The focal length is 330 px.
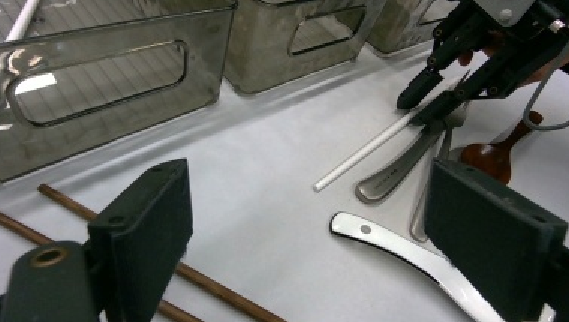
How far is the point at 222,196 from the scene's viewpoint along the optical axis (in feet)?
0.638

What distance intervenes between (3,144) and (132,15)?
0.170 metres

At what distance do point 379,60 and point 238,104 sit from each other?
17.8 cm

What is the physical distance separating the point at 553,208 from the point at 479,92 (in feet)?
0.408

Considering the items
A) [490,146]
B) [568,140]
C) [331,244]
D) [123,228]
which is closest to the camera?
[123,228]

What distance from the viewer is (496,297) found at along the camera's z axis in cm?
7.5

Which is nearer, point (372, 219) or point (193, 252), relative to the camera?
point (193, 252)

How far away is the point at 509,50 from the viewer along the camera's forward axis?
0.222 meters

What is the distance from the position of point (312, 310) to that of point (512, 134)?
27.0 cm

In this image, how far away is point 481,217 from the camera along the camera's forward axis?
78 millimetres

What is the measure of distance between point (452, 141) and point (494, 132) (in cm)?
6.4

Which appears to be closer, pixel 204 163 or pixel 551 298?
pixel 551 298

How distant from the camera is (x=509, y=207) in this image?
7.1 centimetres

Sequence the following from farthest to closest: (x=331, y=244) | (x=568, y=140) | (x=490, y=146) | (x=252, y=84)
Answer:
1. (x=568, y=140)
2. (x=490, y=146)
3. (x=252, y=84)
4. (x=331, y=244)

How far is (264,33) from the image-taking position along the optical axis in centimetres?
20.7

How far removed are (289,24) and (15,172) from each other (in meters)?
0.179

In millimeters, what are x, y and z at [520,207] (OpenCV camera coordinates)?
(52, 10, 71)

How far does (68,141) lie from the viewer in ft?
0.560

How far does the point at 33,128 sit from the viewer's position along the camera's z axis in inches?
5.95

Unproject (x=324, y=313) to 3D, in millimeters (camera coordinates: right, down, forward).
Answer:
(20, 79, 169)

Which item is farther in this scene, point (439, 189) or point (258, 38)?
point (258, 38)

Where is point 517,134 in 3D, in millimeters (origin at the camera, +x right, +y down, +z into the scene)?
(225, -26, 312)

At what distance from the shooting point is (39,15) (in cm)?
24.1
